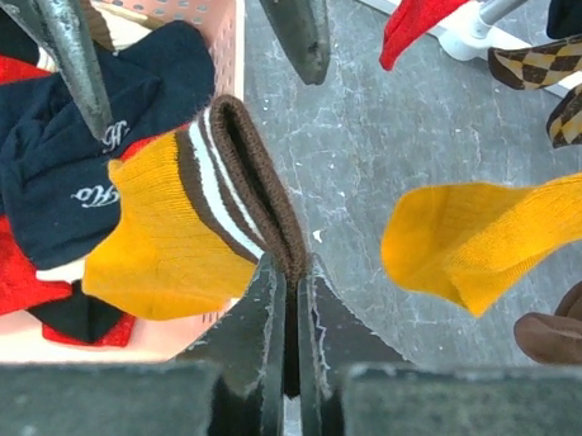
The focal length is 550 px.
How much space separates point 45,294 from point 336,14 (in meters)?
0.36

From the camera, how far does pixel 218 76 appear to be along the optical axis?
41.5cm

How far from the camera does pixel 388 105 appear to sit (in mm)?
526

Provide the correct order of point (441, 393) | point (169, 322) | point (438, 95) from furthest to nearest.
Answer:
1. point (438, 95)
2. point (169, 322)
3. point (441, 393)

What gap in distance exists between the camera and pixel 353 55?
1.709 feet

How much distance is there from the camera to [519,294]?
1.801 feet

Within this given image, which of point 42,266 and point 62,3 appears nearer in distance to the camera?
point 62,3

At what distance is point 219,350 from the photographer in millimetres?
83

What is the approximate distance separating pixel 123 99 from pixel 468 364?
14.91 inches

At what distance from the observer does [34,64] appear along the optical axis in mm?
373

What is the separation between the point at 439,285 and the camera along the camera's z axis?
29.2 centimetres

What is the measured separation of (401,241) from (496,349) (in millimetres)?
231

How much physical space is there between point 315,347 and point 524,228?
0.511ft

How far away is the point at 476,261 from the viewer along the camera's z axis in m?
0.23

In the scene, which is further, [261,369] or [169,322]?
[169,322]

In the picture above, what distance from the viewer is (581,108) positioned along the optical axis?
513 millimetres

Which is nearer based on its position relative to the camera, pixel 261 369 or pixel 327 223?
pixel 261 369

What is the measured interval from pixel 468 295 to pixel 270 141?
0.26m

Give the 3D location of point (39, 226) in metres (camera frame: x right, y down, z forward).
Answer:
(-0.154, 0.005, 0.340)

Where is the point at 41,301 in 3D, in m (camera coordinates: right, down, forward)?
(-0.159, 0.053, 0.352)

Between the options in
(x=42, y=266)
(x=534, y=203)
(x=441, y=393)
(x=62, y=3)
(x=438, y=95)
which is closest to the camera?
(x=441, y=393)

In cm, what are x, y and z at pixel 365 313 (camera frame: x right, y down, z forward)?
(6.5, 8.2, 47.6)
